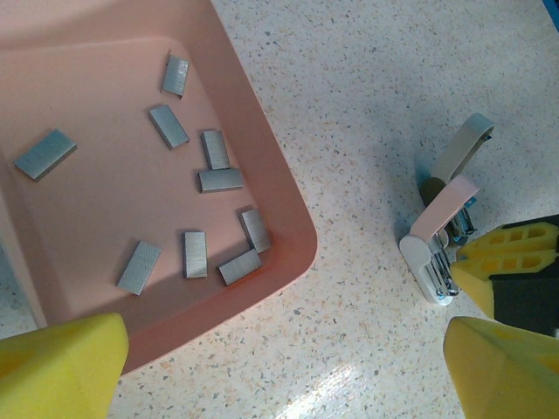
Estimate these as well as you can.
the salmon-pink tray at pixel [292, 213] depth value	196 mm
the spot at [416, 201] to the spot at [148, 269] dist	219 mm
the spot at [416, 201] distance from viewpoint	289 mm
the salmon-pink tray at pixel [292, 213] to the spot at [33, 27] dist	166 mm
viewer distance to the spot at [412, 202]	287 mm
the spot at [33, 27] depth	173 mm
